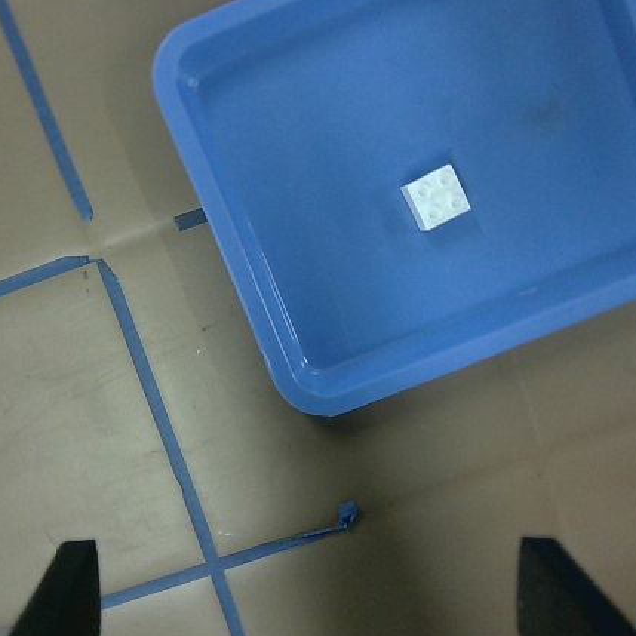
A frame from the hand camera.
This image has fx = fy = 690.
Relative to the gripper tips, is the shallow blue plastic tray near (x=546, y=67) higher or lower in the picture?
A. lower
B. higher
B
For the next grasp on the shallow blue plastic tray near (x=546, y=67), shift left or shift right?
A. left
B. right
B
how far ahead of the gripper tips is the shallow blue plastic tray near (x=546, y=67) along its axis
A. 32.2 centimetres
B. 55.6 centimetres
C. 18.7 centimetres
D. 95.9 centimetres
A
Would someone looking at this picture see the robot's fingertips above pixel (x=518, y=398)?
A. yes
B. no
B
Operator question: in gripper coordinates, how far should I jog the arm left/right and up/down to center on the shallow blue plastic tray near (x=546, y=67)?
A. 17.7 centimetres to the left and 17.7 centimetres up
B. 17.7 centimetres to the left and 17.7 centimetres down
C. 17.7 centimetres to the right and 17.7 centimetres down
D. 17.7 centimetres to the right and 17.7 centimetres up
D
